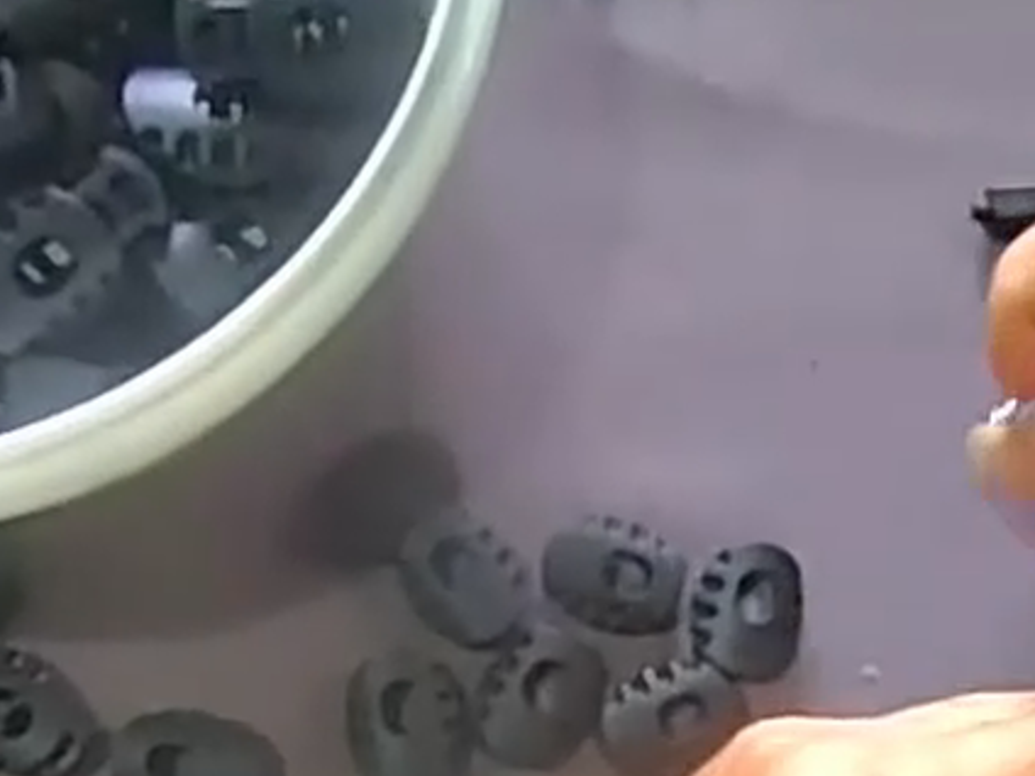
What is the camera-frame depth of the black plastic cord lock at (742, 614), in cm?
29.6
